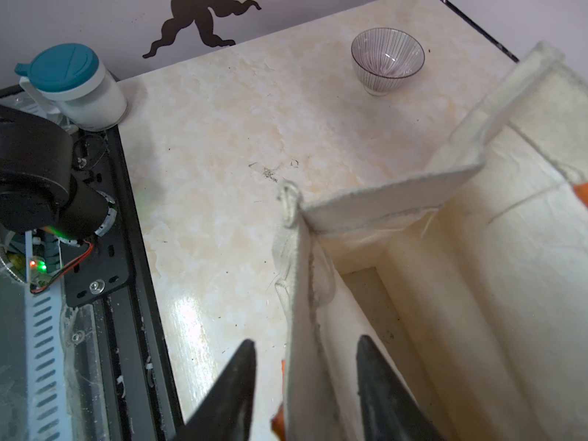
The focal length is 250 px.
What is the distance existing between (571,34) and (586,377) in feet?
1.866

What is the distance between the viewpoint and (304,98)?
0.416 metres

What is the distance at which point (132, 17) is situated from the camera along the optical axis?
0.433m

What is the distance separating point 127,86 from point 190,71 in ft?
0.353

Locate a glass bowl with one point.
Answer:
(387, 60)

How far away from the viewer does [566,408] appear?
126 millimetres

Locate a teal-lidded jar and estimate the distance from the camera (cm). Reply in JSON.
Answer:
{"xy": [77, 88], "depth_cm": 33.8}

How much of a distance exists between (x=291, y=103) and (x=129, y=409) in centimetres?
42.3

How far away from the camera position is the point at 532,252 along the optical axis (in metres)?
0.126

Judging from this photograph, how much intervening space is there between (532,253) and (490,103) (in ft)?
0.256

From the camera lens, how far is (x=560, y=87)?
0.335 feet

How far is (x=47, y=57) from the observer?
1.114 feet

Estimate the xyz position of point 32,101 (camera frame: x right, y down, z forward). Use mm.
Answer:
(-437, -187, 431)

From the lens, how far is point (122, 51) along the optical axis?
18.32 inches

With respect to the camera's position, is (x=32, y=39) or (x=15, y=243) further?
(x=32, y=39)

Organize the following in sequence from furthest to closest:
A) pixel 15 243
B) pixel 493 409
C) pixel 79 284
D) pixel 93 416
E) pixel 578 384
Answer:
pixel 15 243, pixel 79 284, pixel 93 416, pixel 493 409, pixel 578 384

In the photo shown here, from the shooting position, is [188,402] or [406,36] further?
[406,36]

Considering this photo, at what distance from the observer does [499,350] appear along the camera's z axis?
0.162 m

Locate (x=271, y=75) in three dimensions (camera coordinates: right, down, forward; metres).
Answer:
(-0.040, -0.243, 0.438)
